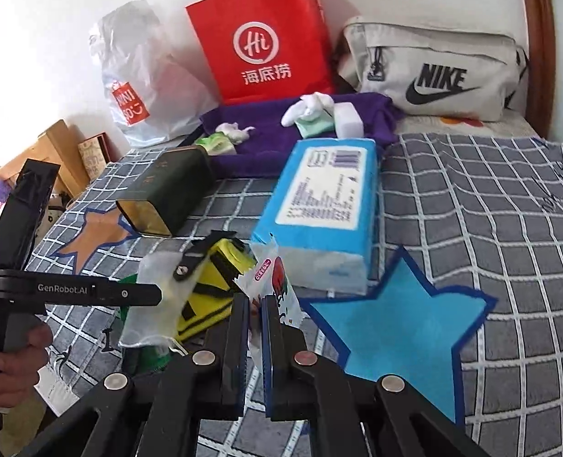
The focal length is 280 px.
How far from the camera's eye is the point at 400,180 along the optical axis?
313 millimetres

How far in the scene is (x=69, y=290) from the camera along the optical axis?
0.137 metres

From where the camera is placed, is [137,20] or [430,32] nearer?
[430,32]

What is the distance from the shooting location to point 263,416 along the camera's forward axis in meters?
0.164

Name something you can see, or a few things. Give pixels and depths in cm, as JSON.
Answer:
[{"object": "red paper bag", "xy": [262, 39], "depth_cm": 42.0}, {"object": "grey Nike bag", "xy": [435, 71], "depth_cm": 36.0}, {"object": "small white fruit-print packet", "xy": [275, 286], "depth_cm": 13.6}]

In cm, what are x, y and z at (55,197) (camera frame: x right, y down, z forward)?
(-103.0, -14.6, 98.3)

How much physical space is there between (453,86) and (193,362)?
0.508 meters

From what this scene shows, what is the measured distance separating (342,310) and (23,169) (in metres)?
0.267

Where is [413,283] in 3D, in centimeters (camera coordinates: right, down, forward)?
(11.1, 4.5, 21.4)

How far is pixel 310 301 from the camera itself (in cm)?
22.7

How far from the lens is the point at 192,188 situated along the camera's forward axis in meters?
0.351

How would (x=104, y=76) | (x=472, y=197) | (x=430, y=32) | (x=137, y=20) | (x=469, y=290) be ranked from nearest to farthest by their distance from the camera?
1. (x=469, y=290)
2. (x=472, y=197)
3. (x=430, y=32)
4. (x=137, y=20)
5. (x=104, y=76)

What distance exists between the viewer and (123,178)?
0.504 meters

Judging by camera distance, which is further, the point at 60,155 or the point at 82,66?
the point at 60,155

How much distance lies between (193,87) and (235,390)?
1.903ft

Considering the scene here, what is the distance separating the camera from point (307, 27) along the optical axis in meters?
0.389

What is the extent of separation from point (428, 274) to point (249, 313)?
0.176 metres

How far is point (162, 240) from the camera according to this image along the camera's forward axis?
1.072 ft
